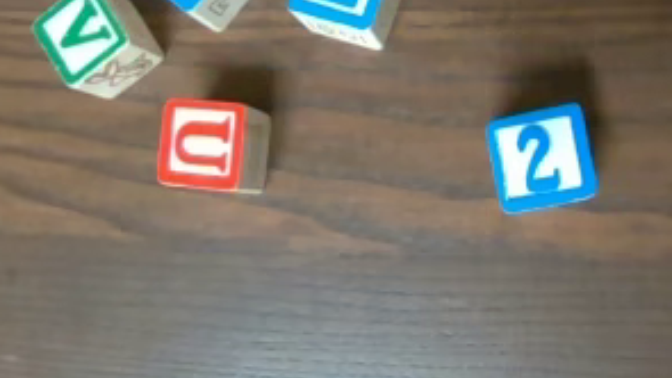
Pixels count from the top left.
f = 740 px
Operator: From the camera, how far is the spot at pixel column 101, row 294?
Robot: 0.295 m.
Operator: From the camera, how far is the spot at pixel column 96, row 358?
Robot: 0.294 m.
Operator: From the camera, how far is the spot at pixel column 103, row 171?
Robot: 0.297 m.
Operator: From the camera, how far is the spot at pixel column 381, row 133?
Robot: 0.273 m.
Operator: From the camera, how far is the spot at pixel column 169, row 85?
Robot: 0.292 m.
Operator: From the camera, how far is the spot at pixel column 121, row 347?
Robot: 0.292 m.
